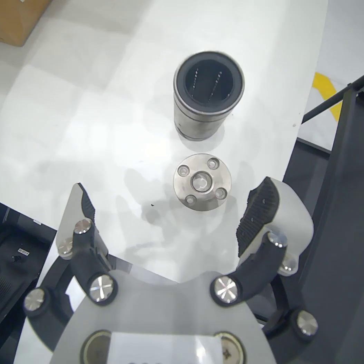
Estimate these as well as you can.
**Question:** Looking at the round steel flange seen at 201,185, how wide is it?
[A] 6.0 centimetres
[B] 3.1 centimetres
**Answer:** A

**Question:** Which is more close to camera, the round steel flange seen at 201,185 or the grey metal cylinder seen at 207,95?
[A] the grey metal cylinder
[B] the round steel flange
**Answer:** A

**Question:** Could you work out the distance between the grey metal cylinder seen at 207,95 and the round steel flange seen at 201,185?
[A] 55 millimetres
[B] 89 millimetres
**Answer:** B

